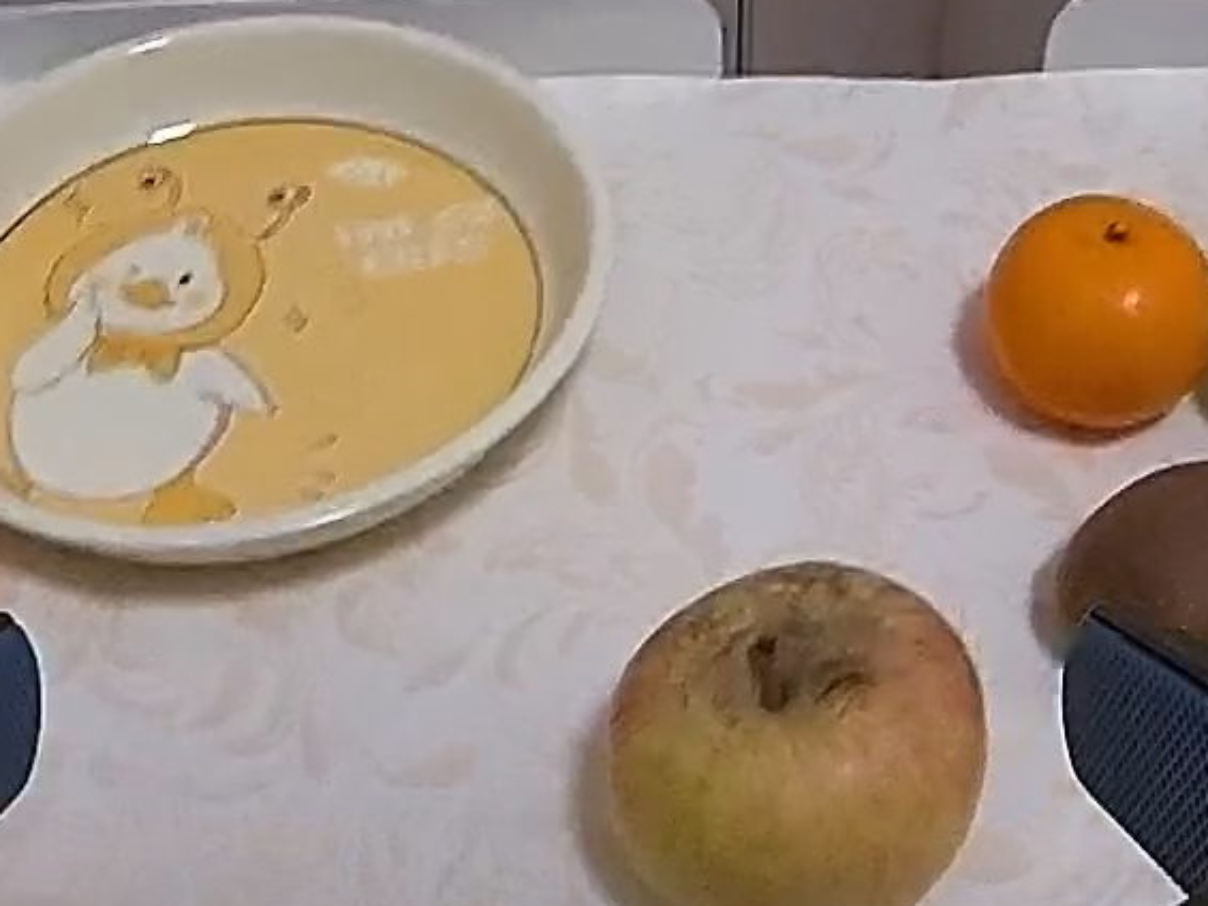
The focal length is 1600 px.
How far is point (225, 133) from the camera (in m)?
0.478
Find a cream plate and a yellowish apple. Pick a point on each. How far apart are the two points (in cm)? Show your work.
Cream plate: pixel (223, 298), depth ≈ 43.0 cm
Yellowish apple: pixel (804, 723), depth ≈ 26.7 cm
Difference in the image plane ≈ 15.1 cm
Depth difference = 43.0 - 26.7 = 16.3 cm
Distance = sqrt(difference in the image plane^2 + depth difference^2) = sqrt(15.1^2 + 16.3^2) = 22.2 cm
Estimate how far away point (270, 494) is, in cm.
37.7
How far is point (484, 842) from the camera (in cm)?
31.5
